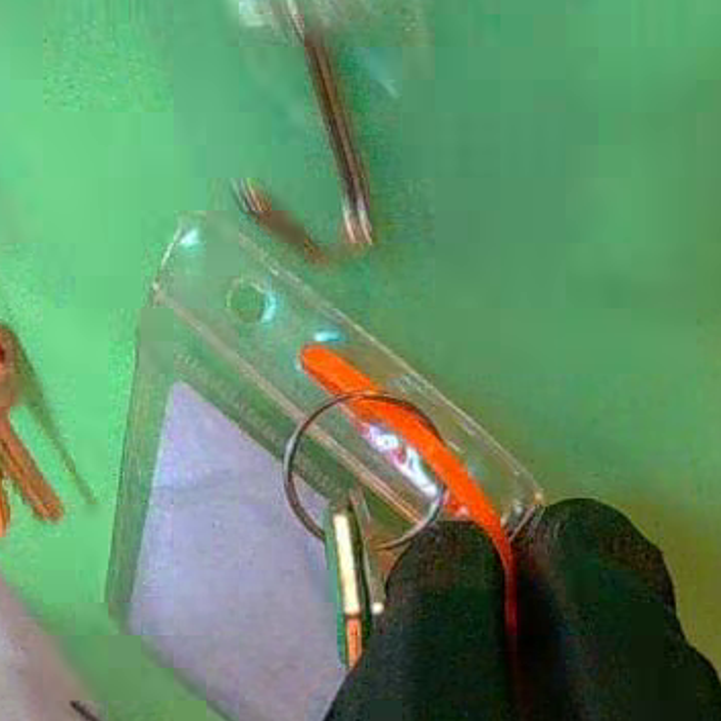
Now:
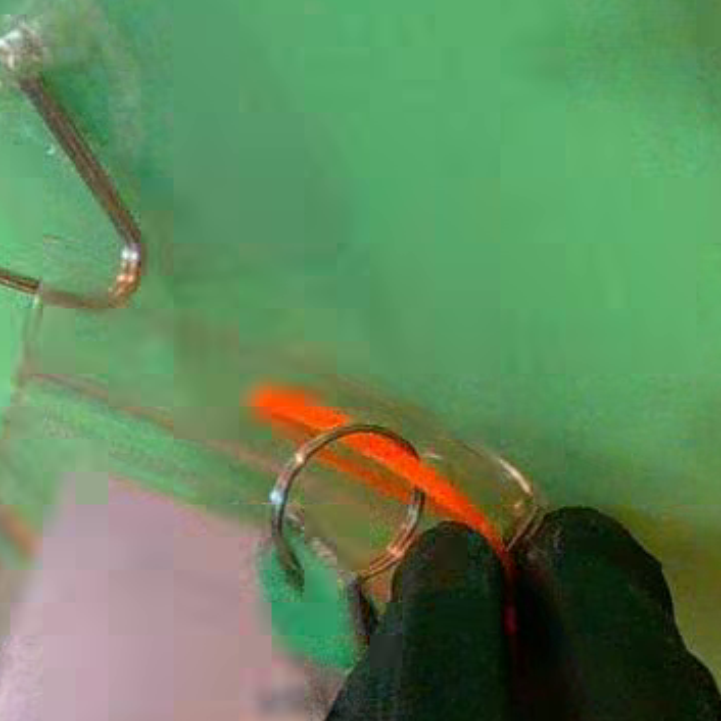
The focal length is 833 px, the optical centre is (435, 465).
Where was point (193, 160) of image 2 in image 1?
[451, 147]
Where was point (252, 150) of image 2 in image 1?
[521, 150]
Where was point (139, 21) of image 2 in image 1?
[463, 7]
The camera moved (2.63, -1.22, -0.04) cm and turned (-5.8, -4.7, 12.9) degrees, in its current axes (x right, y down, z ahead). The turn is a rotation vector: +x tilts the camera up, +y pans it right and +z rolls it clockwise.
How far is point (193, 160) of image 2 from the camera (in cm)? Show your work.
Same point in image 1: (451, 147)
Lens distortion: small
Corrected for the turn = (451, 147) rotated by (5.8, 4.7, -12.9) degrees = (437, 43)
Disparity in x = 437 - 193 = 244 px
Pixels from centre = 437 - 435 = 2 px
Depth = (focal length * move right - pixels from centre * move ahead) / disparity = (833 * 2.63 - 2 * (-0.04)) / 244 = (2190.79 - (-0.08)) / 244 = 2190.87 / 244 = 9.0 cm
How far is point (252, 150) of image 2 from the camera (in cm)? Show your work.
Same point in image 1: (521, 150)
Lens distortion: small
Corrected for the turn = (521, 150) rotated by (5.8, 4.7, -12.9) degrees = (509, 27)
Disparity in x = 509 - 252 = 257 px
Pixels from centre = 509 - 435 = 74 px
Depth = (focal length * move right - pixels from centre * move ahead) / disparity = (833 * 2.63 - 74 * (-0.04)) / 257 = (2190.79 - (-2.96)) / 257 = 2193.75 / 257 = 8.5 cm
